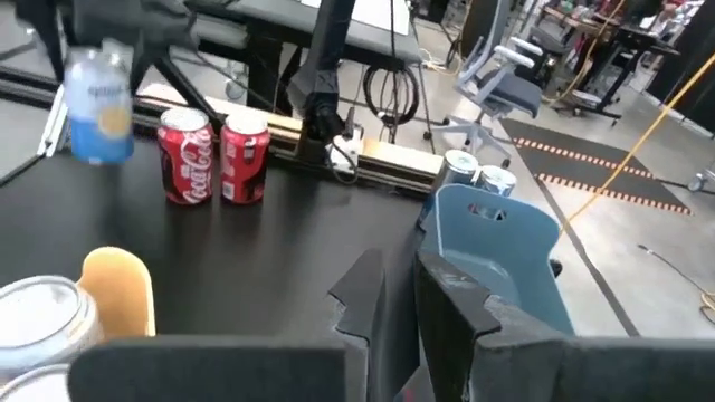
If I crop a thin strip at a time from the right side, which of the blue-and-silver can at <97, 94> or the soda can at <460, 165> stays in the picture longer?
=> the blue-and-silver can
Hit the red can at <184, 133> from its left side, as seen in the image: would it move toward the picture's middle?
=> yes
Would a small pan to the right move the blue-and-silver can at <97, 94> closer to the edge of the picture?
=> yes
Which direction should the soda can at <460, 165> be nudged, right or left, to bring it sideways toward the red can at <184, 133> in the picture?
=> left
